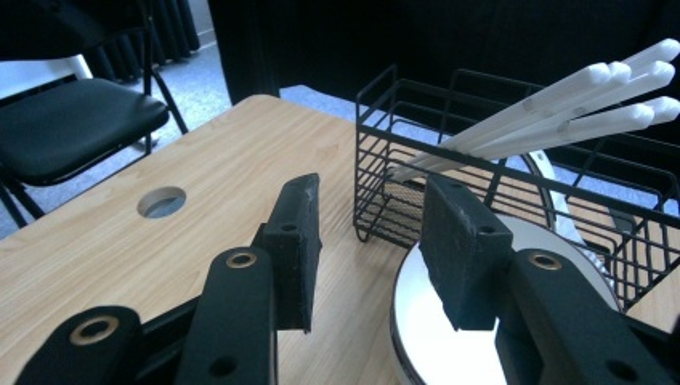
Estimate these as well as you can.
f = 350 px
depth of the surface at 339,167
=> 0.417 meters
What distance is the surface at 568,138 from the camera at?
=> 0.149 meters
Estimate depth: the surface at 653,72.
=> 0.117 meters
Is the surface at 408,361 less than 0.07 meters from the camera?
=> no
